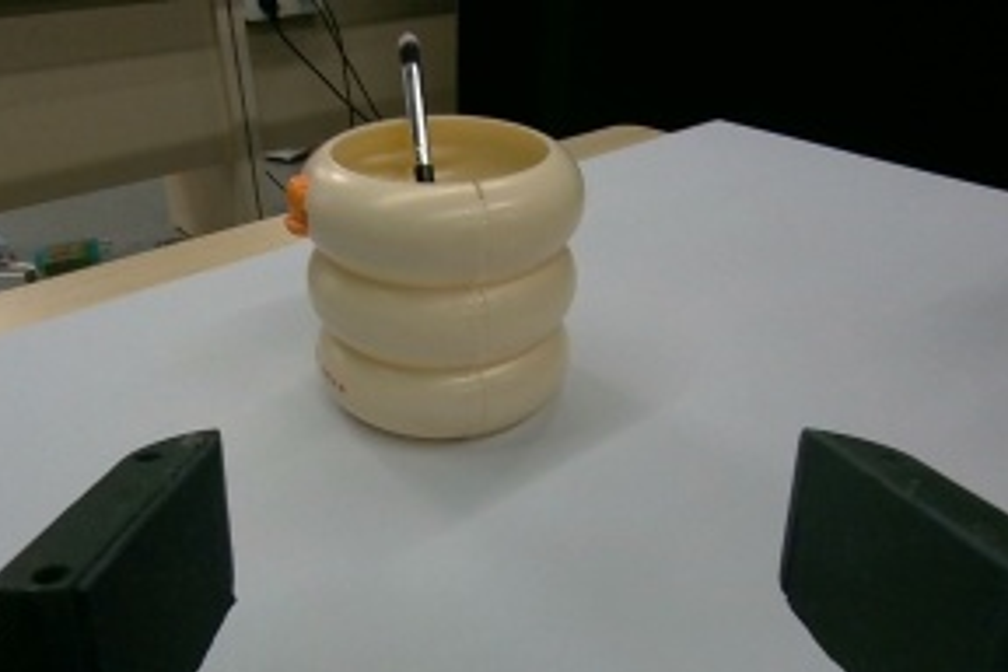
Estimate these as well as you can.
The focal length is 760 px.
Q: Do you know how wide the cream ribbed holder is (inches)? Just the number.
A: 4
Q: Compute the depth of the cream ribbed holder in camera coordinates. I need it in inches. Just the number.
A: 9
